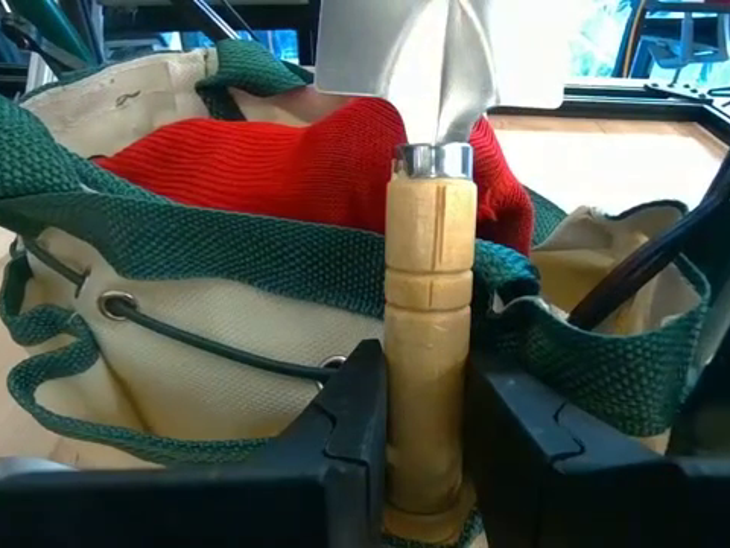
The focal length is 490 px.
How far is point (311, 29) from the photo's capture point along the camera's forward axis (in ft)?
3.089

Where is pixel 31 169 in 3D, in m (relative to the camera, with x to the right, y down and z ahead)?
(-0.075, -0.024, 0.113)

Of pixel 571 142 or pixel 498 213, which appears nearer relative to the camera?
pixel 498 213

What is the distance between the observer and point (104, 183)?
122 millimetres

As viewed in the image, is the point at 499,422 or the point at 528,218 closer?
the point at 499,422

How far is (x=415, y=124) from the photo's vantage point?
0.086 metres

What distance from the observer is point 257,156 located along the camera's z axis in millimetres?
141

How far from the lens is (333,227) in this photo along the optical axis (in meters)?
0.108

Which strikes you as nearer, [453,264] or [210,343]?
[453,264]

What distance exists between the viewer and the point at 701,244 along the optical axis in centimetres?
9.7

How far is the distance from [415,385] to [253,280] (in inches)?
1.94

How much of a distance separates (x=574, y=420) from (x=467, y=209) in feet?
0.129

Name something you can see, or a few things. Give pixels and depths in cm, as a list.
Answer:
- silver trowel (429, 282): 8.8 cm

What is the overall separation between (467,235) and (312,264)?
1.54 inches

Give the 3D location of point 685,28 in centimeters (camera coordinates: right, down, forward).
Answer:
(163.5, -125.4, 242.4)

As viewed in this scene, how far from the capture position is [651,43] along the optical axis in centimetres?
261.2

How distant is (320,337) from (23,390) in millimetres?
82

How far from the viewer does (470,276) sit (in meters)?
0.092
